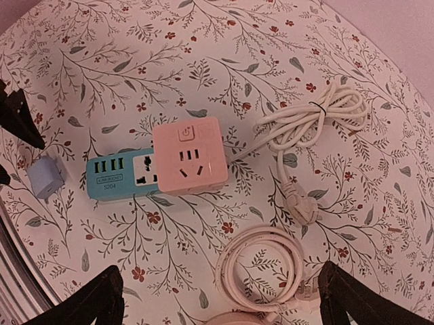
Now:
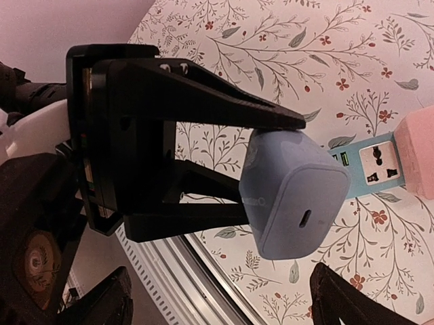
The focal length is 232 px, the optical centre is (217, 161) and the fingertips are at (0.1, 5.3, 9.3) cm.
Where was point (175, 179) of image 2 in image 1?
out of view
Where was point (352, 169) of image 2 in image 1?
[125, 172]
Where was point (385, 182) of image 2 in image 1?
[151, 185]
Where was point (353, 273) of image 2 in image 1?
[134, 265]
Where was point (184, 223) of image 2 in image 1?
out of view
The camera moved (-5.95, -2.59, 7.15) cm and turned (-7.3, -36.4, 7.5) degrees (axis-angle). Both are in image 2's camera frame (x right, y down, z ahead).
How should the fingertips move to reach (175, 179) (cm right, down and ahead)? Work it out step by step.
Same point in image 1: out of view, so can't triangulate
Estimated depth ≈ 13.0 cm
Right of the camera = (x - centre x) · depth / focal length = (175 - 217) · 13.0 / 232 = -2.4 cm
Down from the camera = (y - centre y) · depth / focal length = (179 - 161) · 13.0 / 232 = 1.0 cm
Offset = (right, down, depth) - fingertips = (-2.4, 1.0, 13.0) - (0.1, 5.3, 9.3) = (-2.5, -4.3, 3.7) cm
Is that point where the fingertips would close? no
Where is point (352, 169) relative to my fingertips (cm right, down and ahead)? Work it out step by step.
Same point in image 1: (125, 172)
Lens distortion: too large to triangulate
Estimated depth ≈ 18.5 cm
Right of the camera ≈ 12.1 cm
Down from the camera ≈ 0.8 cm
Offset = (right, down, depth) - fingertips = (12.1, 0.8, 18.5) - (0.1, 5.3, 9.3) = (12.0, -4.5, 9.2) cm
Is that point where the fingertips would close? no
